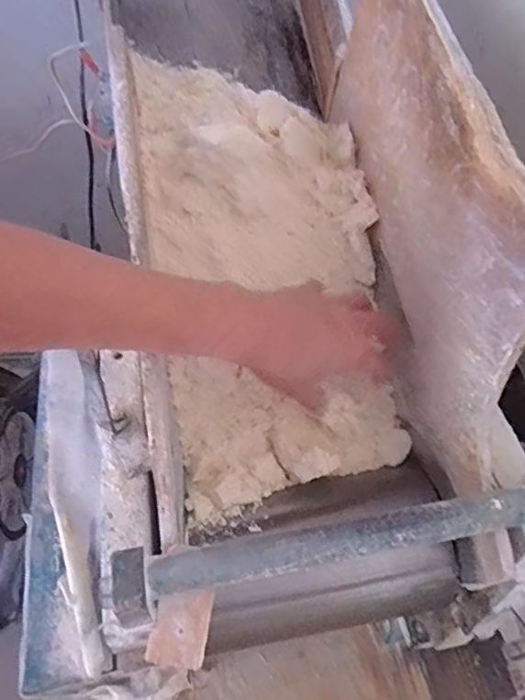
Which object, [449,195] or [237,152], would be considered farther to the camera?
[237,152]

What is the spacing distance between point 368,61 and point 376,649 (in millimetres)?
733

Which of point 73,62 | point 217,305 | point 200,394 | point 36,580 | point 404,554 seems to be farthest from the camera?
point 73,62

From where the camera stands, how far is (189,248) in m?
0.532

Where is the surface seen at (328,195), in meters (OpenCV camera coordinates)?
(0.067, -0.159, 0.569)

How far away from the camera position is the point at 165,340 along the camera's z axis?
1.193ft

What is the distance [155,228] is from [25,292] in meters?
0.232

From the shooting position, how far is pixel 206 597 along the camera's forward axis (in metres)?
0.370

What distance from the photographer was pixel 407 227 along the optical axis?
496mm

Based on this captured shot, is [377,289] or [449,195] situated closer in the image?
[449,195]

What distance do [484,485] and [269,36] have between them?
63.9 cm

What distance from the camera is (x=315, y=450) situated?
479mm

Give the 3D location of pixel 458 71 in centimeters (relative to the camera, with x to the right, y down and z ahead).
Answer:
(14.1, -20.0, 39.8)

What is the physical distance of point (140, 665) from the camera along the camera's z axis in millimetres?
389

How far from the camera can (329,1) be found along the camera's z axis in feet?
2.236

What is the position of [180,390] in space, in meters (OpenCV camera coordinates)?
(-0.076, 0.038, 0.513)

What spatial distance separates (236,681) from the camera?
740mm

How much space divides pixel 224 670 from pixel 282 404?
45.1 centimetres

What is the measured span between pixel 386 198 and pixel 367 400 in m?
0.193

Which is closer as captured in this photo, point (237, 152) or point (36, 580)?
point (36, 580)

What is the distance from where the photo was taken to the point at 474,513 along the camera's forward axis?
0.377m

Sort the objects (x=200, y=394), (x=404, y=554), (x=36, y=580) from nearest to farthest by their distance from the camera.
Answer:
(x=36, y=580) → (x=404, y=554) → (x=200, y=394)

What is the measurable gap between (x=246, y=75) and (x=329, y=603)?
25.25 inches
